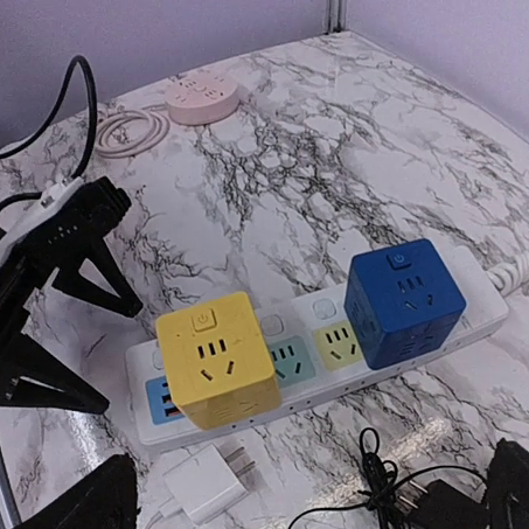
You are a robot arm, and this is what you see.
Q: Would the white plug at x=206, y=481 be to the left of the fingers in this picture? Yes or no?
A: Yes
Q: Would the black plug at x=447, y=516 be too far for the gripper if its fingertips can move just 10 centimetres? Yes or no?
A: Yes
